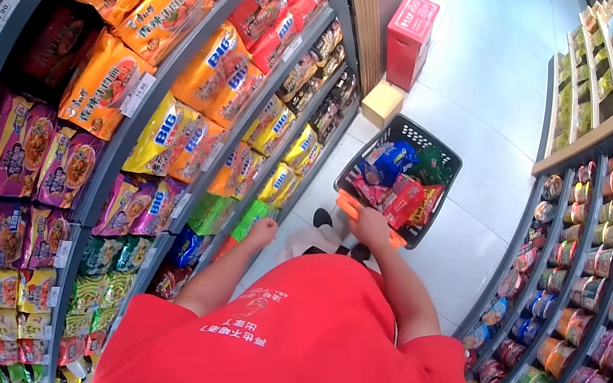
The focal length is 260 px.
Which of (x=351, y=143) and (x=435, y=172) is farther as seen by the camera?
(x=351, y=143)

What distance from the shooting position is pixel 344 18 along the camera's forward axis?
0.83 meters

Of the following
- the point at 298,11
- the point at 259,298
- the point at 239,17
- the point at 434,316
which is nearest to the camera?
the point at 259,298

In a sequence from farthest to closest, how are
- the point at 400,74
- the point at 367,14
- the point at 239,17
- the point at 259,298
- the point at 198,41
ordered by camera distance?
the point at 400,74 > the point at 367,14 > the point at 239,17 > the point at 198,41 > the point at 259,298

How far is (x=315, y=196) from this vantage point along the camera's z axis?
4.996ft

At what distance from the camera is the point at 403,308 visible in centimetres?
42.8

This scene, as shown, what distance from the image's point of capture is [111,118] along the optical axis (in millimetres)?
408

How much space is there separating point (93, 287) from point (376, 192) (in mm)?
1125

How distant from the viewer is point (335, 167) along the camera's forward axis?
1507 mm

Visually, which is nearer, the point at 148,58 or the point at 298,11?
the point at 148,58

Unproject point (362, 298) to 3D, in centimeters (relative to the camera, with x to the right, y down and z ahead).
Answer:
(9.7, 17.8, 39.8)

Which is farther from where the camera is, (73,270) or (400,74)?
(400,74)

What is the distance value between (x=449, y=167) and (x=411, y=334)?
872 mm

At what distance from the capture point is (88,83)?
1.047 feet

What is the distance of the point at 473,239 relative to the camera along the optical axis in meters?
1.25

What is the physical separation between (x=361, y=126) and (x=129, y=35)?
4.431 feet

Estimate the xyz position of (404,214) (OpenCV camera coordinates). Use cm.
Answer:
(38.0, 9.3, 94.9)

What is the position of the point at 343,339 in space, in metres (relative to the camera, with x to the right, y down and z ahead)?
(0.050, 0.181, 0.277)

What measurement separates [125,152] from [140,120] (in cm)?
8.2

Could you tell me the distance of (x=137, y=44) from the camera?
1.188 feet

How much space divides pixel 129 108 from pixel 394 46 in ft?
4.17

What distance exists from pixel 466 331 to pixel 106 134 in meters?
1.73

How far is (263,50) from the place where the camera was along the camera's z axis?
663 mm
